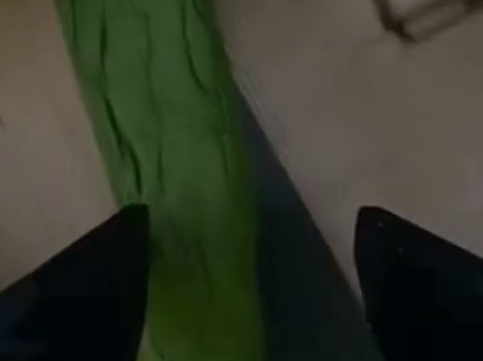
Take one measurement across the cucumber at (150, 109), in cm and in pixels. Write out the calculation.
Real span: about 3.1 cm
Edge pixels: (92, 125), (234, 87)
Apparent span = sqrt((234 - 92)^2 + (125 - 87)^2) = 147 px
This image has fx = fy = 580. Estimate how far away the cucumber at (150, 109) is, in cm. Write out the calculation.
Distance = focal length * real span / apparent span = 580 * 3.1 / 147 = 12.2 cm
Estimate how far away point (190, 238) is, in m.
0.115
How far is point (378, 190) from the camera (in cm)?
14.4
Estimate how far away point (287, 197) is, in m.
0.145
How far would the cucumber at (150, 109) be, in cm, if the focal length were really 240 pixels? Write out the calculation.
Distance = focal length * real span / apparent span = 240 * 3.1 / 147 = 5.1 cm
